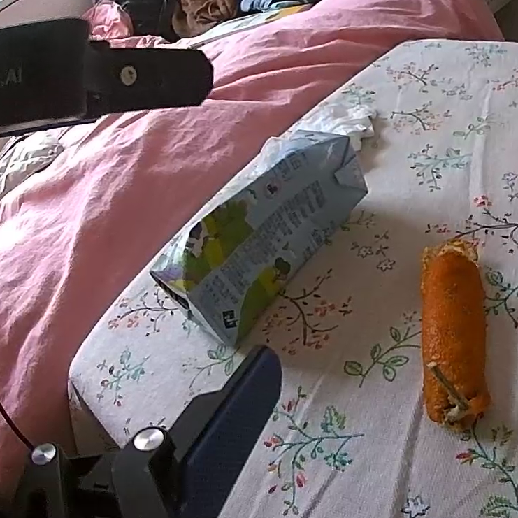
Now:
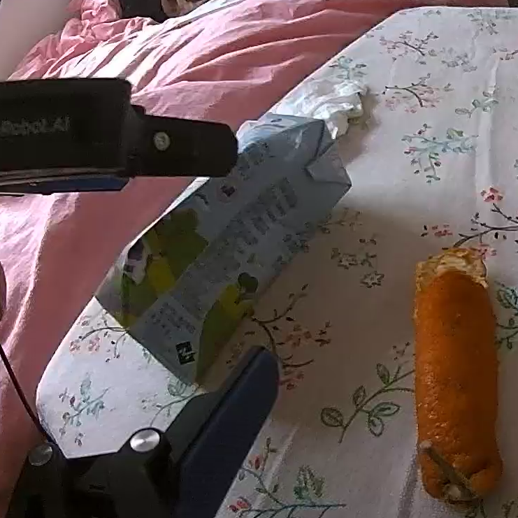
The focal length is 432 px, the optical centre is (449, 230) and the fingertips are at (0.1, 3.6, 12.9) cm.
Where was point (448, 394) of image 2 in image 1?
[447, 340]
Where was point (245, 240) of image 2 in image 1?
[282, 231]
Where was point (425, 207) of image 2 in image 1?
[428, 211]
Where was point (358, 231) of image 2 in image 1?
[373, 228]
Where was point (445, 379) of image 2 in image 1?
[445, 329]
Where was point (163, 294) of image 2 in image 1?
[215, 269]
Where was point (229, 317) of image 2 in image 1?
[266, 294]
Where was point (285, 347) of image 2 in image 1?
[313, 316]
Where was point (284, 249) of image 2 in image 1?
[312, 242]
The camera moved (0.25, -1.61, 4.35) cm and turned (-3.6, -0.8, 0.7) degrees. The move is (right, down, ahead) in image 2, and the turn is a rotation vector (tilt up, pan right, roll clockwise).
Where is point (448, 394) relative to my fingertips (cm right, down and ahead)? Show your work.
Same point in image 1: (447, 340)
Lens distortion: too large to triangulate
Depth by eye ≈ 11.7 cm
Right of the camera ≈ 0.0 cm
Down from the camera ≈ 4.7 cm
From the fingertips = (right, down, depth) − fingertips = (0.0, 4.7, 11.7) − (0.1, 3.6, 12.9) = (-0.1, 1.1, -1.2) cm
Between the fingers? yes
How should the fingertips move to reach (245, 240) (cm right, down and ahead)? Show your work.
Same point in image 1: (282, 231)
Lens distortion: too large to triangulate
Depth by eye ≈ 16.2 cm
Right of the camera ≈ -8.3 cm
Down from the camera ≈ 0.4 cm
From the fingertips = (right, down, depth) − fingertips = (-8.3, 0.4, 16.2) − (0.1, 3.6, 12.9) = (-8.4, -3.2, 3.3) cm
Between the fingers? no
